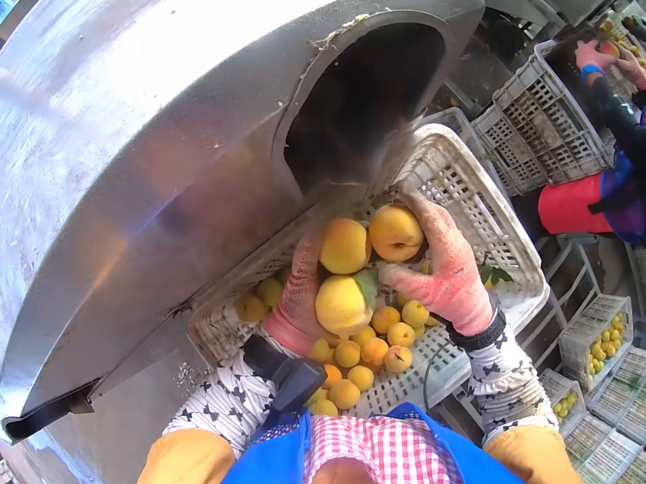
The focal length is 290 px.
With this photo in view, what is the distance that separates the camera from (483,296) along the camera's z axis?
271 mm

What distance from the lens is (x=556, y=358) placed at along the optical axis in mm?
1213

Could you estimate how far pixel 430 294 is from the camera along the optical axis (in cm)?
26.8

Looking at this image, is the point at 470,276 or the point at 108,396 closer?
the point at 470,276

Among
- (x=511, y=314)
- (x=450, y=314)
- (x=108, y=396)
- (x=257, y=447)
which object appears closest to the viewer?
(x=257, y=447)

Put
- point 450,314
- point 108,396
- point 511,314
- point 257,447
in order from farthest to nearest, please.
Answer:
point 108,396 > point 511,314 > point 450,314 > point 257,447

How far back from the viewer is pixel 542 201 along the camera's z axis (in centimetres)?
69.8

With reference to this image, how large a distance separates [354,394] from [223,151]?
528 millimetres

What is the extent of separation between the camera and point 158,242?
6.22 inches

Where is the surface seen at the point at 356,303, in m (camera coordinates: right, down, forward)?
(0.032, 0.058, 0.269)

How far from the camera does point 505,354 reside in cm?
26.3

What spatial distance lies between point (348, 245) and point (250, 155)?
0.144m

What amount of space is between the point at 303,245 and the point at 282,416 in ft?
0.664

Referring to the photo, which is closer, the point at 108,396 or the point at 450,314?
the point at 450,314

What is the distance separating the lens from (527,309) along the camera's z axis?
38.7cm

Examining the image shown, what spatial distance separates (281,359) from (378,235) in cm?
17.0

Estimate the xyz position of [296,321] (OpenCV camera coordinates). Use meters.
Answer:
(-0.028, 0.084, 0.297)

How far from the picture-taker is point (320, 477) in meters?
0.162

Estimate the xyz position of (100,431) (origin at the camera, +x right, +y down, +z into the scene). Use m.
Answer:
(-1.799, 1.484, 1.384)

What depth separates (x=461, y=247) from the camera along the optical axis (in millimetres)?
258

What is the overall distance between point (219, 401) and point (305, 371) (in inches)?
4.31

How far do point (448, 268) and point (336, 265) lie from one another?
0.110 m
